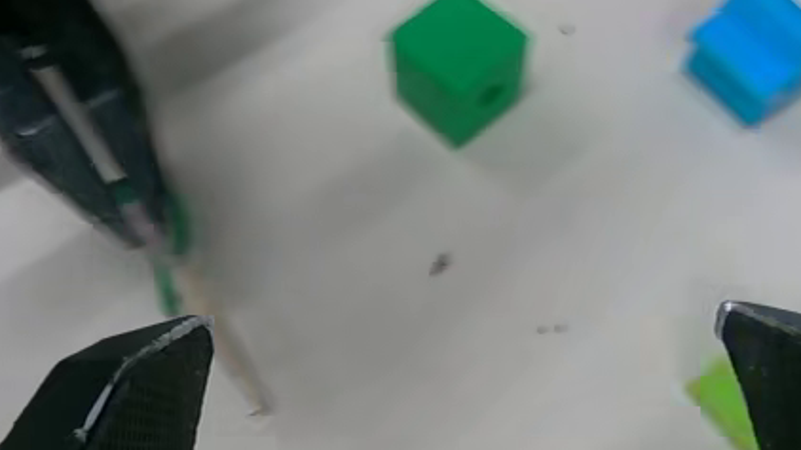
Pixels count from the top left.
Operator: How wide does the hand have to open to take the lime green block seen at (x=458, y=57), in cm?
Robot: 3.8cm
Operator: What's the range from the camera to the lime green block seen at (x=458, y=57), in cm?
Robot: 20.8cm
